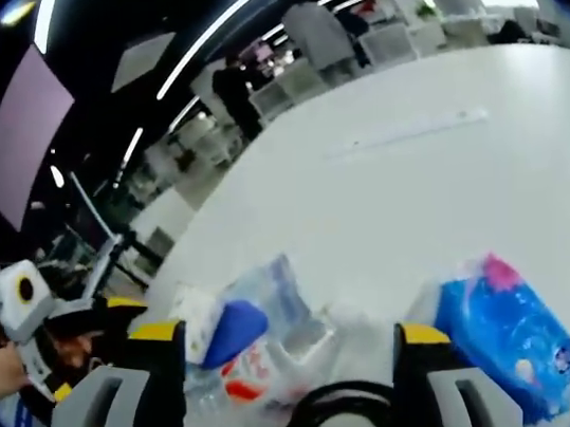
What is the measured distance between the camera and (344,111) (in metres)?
0.534

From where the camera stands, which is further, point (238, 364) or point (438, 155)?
point (438, 155)

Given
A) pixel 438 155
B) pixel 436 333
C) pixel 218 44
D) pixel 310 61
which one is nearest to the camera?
pixel 436 333

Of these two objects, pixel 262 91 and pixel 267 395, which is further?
pixel 262 91

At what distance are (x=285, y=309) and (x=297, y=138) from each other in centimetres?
48.5

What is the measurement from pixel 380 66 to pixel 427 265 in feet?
6.642

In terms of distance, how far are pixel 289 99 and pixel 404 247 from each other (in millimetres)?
2561

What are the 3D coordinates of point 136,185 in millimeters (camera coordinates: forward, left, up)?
(4278, 3364, 685)

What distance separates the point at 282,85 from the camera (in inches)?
84.16

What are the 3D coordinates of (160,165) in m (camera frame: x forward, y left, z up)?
(4.585, 2.910, 1.161)

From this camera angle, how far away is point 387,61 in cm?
146.3

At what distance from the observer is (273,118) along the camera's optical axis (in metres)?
2.540

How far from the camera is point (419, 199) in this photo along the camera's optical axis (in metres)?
0.209

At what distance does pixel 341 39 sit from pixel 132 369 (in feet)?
6.992

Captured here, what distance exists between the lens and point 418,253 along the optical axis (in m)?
0.171

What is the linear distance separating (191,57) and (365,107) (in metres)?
4.955

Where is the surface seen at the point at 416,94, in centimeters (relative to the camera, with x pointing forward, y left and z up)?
(38.2, -28.7, 26.7)

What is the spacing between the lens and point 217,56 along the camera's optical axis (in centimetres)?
384.5

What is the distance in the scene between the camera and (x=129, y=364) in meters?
0.055

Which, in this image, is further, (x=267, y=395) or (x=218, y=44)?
(x=218, y=44)

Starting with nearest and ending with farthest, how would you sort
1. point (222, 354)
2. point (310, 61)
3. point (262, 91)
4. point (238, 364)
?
point (238, 364)
point (222, 354)
point (310, 61)
point (262, 91)

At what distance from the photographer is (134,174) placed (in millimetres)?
4245

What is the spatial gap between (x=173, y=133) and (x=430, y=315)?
5.460 metres
